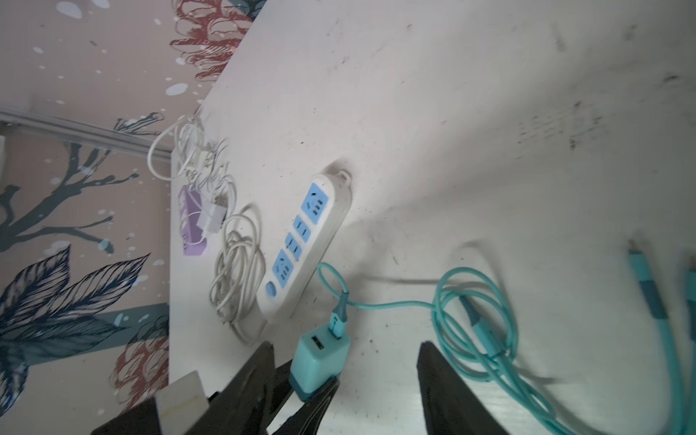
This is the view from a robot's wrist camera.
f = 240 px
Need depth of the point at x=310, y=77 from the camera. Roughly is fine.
34cm
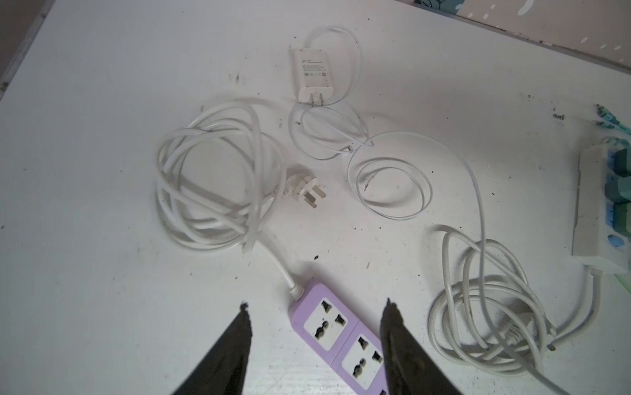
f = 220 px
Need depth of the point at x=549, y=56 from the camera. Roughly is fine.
42cm
